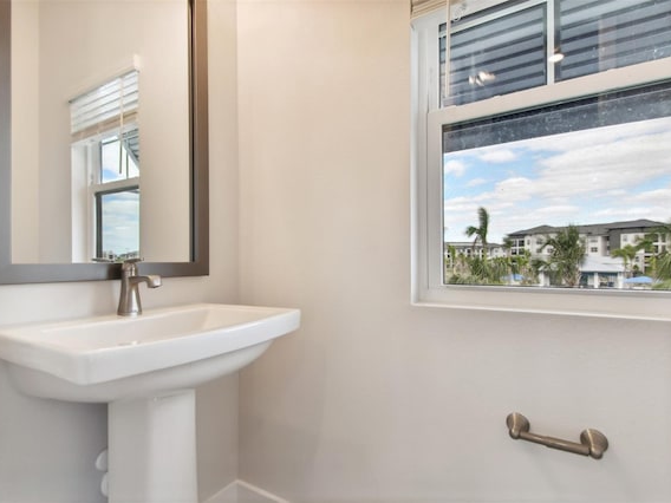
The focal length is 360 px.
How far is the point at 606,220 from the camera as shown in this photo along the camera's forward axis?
0.87 metres

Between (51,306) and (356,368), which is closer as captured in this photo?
(51,306)

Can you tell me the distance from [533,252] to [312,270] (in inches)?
26.7

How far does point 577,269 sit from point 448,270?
1.08 feet

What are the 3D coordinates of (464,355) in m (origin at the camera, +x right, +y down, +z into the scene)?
(0.36, 0.29, 0.98)

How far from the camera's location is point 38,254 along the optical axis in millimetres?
915

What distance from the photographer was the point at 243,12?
1.41 meters

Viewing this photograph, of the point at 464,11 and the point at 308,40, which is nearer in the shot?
the point at 464,11

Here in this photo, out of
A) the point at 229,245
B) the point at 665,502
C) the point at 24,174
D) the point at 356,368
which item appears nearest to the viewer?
the point at 665,502

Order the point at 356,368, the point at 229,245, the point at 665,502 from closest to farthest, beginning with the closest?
the point at 665,502 → the point at 356,368 → the point at 229,245

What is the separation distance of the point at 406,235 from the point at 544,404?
0.56 meters

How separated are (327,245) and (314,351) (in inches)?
14.6

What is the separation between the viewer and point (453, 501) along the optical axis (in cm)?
99

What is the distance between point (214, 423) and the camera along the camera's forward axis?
133 centimetres

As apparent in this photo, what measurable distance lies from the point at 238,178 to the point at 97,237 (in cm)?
53

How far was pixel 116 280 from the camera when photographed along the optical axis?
41.3 inches

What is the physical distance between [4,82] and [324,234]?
891 mm

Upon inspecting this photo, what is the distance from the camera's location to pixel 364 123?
3.73 feet

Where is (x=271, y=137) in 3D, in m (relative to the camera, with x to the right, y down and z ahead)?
(-0.24, -0.42, 1.33)

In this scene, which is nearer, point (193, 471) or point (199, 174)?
point (193, 471)

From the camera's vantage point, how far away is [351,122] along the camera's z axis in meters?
1.16

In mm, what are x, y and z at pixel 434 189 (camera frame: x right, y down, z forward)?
(305, -191, 1097)

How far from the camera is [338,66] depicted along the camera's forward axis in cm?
119
